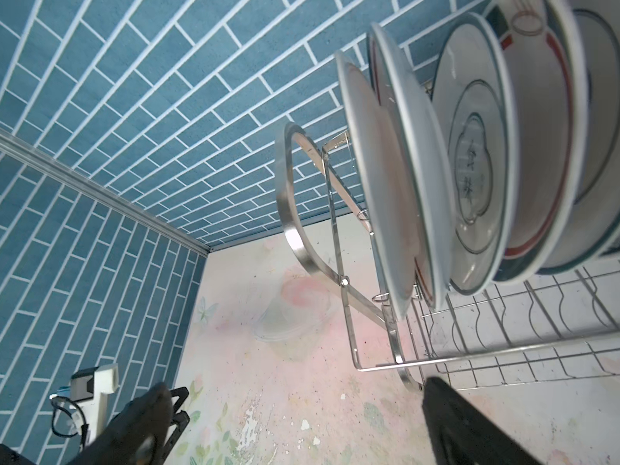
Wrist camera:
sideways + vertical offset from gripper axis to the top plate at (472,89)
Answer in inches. Move the gripper 4.6 in to the right and 3.7 in up.
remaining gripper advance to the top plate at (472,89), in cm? 13.4 cm.
